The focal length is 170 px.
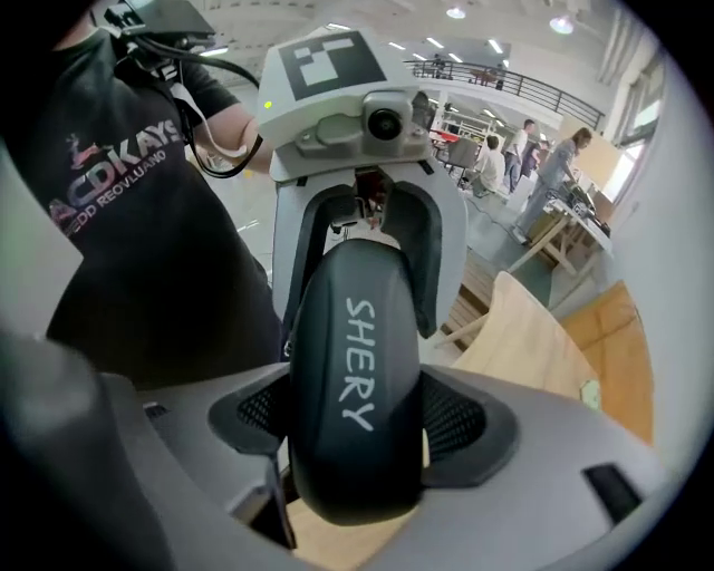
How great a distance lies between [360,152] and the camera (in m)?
0.084

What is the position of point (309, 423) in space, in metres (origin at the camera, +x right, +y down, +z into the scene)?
(-0.022, 0.069, 0.066)

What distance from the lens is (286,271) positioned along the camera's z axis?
9.3cm

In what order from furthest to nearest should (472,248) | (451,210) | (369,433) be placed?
(472,248) → (451,210) → (369,433)

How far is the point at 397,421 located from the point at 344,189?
129 mm

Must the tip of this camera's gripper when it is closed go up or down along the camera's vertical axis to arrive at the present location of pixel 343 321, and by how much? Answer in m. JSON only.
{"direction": "up", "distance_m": 0.031}

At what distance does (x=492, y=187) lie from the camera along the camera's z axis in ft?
6.405

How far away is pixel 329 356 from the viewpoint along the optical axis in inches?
3.11

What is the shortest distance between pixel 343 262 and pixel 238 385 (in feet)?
0.289

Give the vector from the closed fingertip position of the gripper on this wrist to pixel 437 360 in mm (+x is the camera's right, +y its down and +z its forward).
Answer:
(599, 524, 970)

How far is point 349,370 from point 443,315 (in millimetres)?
58

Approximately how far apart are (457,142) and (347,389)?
2.642 m

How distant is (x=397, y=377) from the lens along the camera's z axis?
0.253 ft

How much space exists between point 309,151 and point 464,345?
4.501 ft

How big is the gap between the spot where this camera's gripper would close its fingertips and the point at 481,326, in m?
0.838

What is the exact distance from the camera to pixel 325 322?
8.8 centimetres

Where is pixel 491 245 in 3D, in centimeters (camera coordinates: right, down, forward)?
(144.1, -37.2, 148.5)

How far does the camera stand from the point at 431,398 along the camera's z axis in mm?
75

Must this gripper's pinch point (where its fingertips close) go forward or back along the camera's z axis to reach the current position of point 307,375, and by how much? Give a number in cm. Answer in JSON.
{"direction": "back", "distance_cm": 2.7}

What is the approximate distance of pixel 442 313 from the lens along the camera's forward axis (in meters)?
0.086

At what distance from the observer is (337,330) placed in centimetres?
8.5

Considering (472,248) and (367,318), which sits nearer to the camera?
(367,318)

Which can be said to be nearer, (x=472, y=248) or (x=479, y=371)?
(x=479, y=371)

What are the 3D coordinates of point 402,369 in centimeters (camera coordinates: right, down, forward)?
(2.4, 4.6, 8.0)

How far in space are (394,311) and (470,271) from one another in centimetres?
153.7

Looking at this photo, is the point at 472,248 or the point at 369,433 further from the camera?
the point at 472,248

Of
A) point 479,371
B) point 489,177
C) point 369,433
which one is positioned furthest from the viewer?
point 489,177
